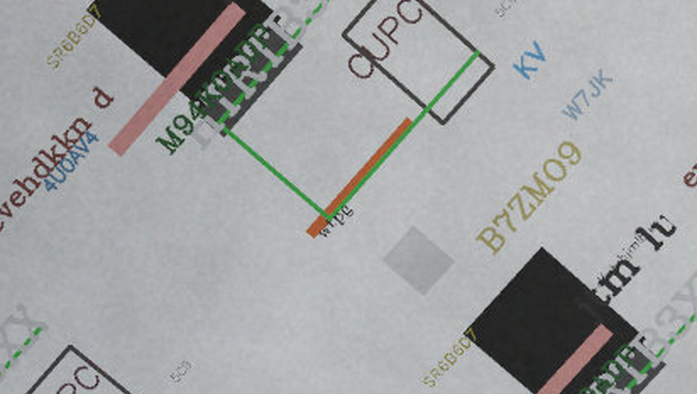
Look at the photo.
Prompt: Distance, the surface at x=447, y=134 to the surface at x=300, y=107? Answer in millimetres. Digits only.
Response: 23

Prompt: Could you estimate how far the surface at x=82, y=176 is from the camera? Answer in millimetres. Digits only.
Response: 185

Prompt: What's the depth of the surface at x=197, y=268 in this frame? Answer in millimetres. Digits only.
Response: 187

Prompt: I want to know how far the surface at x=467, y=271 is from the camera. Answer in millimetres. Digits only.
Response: 186

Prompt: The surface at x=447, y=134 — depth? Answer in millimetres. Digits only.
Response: 183

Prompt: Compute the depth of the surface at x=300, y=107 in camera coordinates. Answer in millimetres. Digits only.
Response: 183

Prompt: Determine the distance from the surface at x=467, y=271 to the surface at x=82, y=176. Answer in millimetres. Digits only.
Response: 62

